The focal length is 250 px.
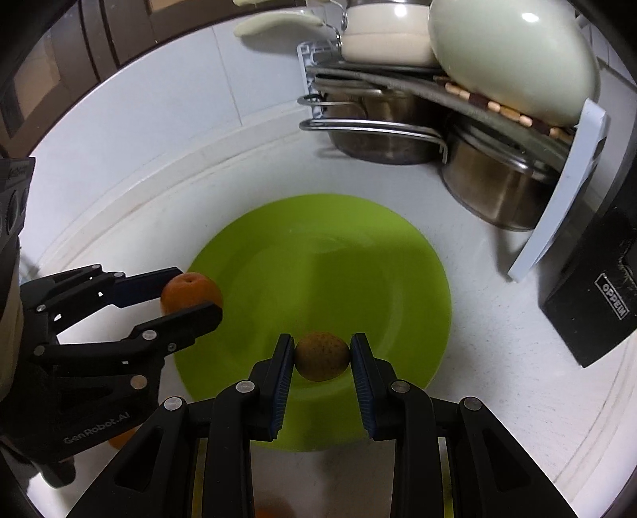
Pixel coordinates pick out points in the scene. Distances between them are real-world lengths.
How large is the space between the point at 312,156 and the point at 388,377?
1.070 feet

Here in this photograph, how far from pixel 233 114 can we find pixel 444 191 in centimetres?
35.0

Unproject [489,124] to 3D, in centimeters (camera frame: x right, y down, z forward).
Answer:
(11.5, -10.2, 11.5)

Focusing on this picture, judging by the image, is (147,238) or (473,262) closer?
(473,262)

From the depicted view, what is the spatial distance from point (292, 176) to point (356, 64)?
0.564 ft

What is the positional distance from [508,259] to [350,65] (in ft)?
0.918

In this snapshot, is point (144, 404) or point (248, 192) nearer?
point (144, 404)

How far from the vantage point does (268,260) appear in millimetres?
217

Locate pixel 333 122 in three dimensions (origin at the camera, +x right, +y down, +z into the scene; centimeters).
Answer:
(1.2, -17.1, 23.9)

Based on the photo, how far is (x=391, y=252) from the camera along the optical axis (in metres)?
0.194

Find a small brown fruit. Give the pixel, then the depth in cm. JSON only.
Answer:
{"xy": [322, 356], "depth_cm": 10.9}

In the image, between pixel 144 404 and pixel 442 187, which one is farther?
pixel 442 187

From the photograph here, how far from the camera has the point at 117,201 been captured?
31.2 centimetres

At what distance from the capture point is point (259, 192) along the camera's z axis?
0.295 meters

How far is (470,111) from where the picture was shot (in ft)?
0.403

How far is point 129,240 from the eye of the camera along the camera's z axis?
0.291 metres

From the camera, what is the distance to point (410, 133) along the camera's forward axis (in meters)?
0.218

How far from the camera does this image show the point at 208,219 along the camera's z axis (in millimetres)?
279
